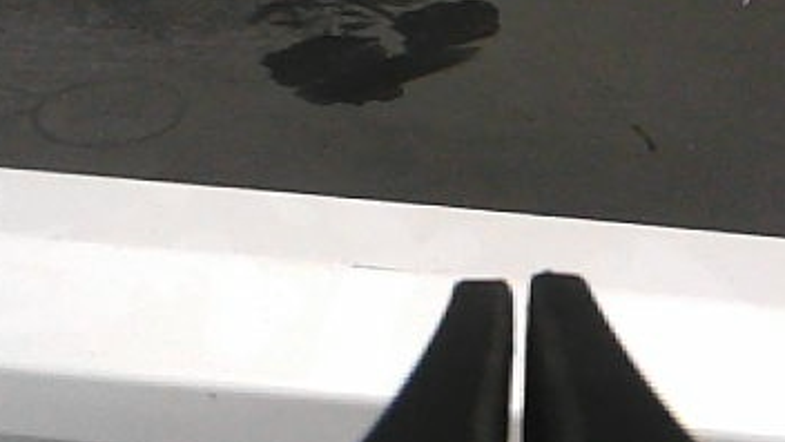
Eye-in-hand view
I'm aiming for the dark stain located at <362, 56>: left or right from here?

Left

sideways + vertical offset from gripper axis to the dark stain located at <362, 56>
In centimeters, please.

5.3 cm to the left / 6.2 cm down

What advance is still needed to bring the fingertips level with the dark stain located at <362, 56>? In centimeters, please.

27.0 cm

